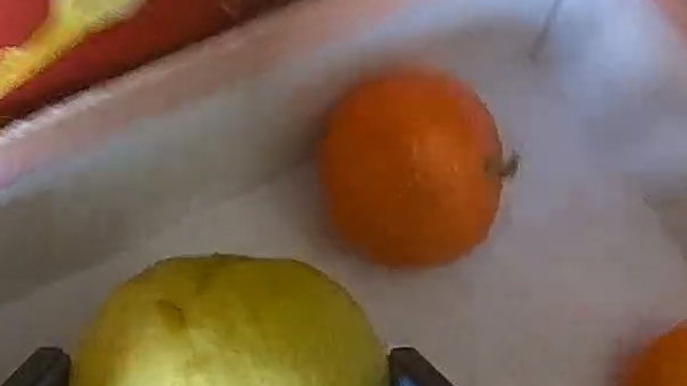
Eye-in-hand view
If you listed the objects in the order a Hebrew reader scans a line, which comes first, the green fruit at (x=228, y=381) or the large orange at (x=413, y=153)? the large orange
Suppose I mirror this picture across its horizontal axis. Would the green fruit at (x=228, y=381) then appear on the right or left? left
